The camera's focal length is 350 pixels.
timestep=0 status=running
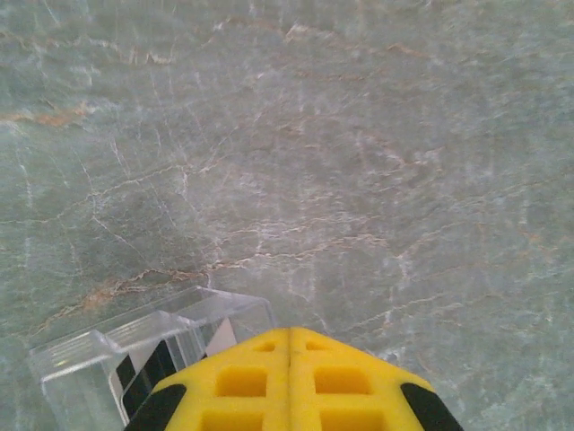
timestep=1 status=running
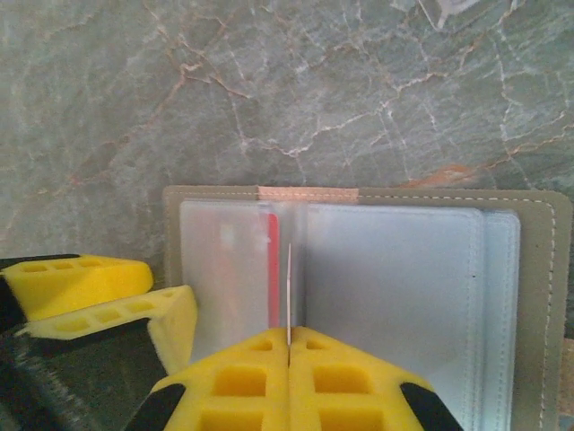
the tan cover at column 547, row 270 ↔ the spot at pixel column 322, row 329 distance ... 7.5 centimeters.
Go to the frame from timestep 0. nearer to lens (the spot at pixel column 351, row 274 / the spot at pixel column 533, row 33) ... The spot at pixel column 351, row 274.
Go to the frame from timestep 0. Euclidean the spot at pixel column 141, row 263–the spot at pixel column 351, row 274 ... 14.2 centimeters.
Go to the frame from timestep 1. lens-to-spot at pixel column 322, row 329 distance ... 13.2 centimeters.
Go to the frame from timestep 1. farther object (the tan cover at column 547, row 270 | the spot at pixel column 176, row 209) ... The spot at pixel column 176, row 209.
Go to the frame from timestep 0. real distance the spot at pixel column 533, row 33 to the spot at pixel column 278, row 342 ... 39.6 centimeters.
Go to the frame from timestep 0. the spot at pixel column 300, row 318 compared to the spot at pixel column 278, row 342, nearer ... The spot at pixel column 278, row 342.
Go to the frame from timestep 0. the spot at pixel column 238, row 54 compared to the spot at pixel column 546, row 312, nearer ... The spot at pixel column 238, row 54.
